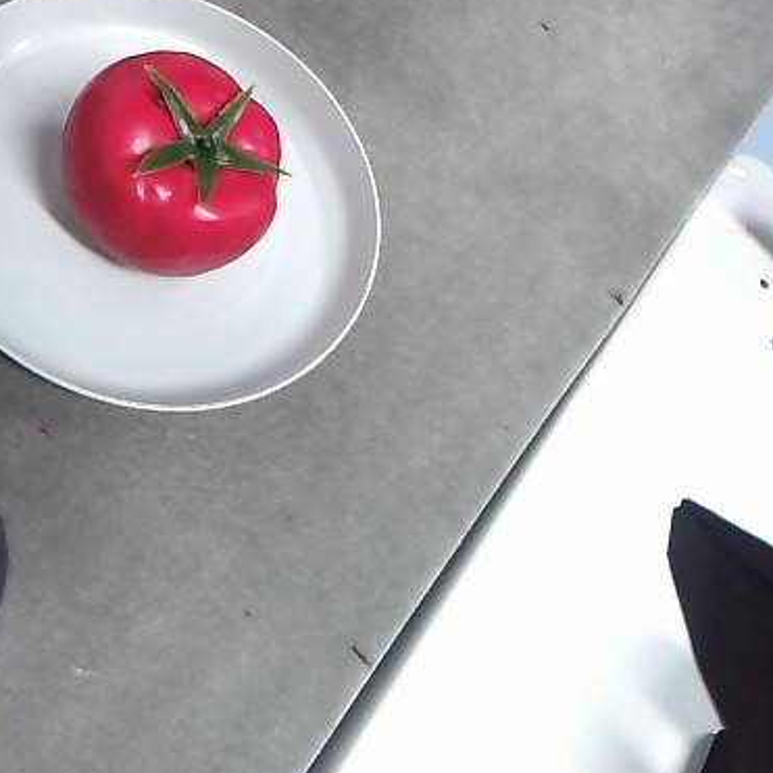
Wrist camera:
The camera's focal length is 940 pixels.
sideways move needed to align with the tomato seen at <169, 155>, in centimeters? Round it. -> 6 centimeters left.
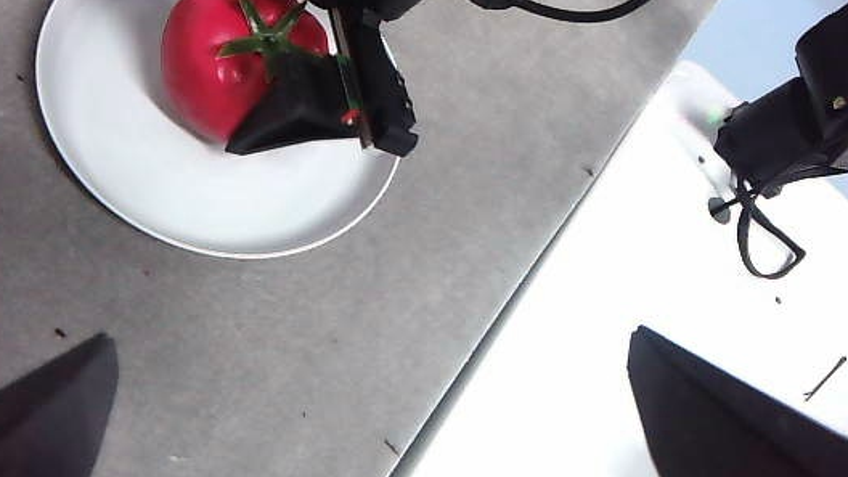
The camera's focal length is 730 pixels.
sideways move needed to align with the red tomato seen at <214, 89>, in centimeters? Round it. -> 7 centimeters left.
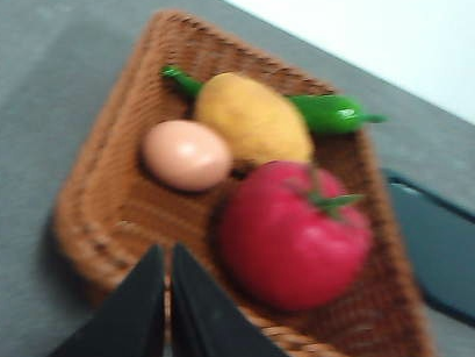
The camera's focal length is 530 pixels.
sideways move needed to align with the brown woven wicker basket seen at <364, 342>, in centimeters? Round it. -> 10 centimeters right.
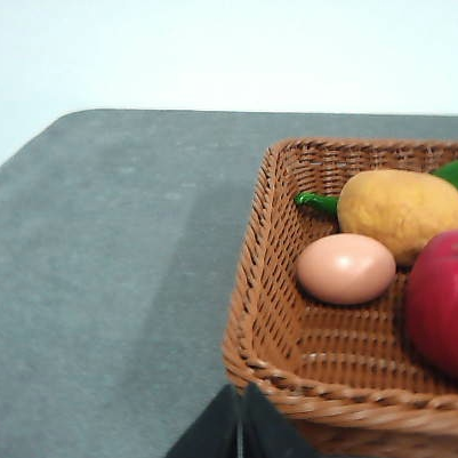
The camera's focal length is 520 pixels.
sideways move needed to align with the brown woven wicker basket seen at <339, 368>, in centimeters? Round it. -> 5 centimeters right.
